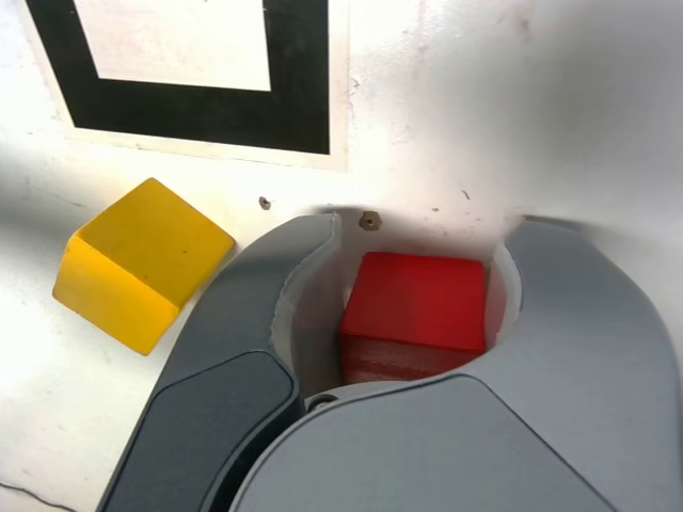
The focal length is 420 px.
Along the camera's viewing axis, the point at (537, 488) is 4.9 cm out.
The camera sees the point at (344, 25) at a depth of 10.9 cm.
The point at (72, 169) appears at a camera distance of 16.5 cm.
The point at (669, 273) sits 12.5 cm from the camera.
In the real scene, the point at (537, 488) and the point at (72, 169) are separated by 18.5 cm, point to point.
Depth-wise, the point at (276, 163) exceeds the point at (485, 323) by 2.5 cm.
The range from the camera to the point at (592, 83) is 10.2 cm.
